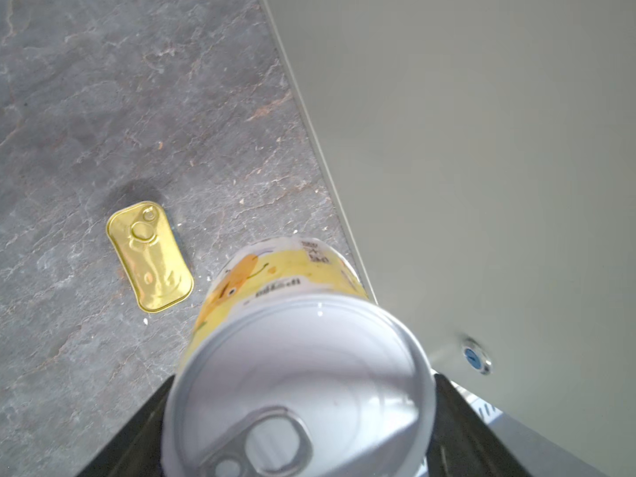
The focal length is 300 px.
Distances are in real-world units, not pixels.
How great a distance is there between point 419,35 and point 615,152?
11.5 centimetres

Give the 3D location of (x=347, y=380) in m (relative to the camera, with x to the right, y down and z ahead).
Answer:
(0.007, 0.034, 0.078)

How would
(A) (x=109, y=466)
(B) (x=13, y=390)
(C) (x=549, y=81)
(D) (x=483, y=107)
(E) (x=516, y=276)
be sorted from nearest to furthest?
(A) (x=109, y=466) → (C) (x=549, y=81) → (D) (x=483, y=107) → (E) (x=516, y=276) → (B) (x=13, y=390)

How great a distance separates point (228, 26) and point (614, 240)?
0.417m

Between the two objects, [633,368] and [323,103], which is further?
[323,103]

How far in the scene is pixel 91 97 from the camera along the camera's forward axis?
0.315 m

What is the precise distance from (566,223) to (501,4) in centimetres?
9.7

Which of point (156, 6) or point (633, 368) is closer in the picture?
point (633, 368)

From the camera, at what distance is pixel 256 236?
1.200 ft

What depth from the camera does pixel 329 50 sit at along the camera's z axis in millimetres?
271

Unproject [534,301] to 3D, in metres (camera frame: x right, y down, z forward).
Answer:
(0.123, 0.033, 0.177)

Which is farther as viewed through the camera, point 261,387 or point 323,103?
point 323,103

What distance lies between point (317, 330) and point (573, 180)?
13.4 cm

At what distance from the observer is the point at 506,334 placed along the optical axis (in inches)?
8.11

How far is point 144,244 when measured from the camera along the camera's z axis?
0.286 metres

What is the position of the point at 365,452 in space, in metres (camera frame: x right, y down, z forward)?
(0.012, 0.053, 0.082)

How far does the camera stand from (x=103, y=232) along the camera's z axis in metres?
0.317

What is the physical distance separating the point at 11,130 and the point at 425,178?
1.366 ft

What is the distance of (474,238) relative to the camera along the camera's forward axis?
0.199m

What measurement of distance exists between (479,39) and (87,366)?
0.426 metres

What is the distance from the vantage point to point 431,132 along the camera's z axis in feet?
0.647

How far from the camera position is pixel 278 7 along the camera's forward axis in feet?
1.095

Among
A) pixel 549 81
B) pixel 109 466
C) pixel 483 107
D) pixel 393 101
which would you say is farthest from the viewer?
pixel 393 101
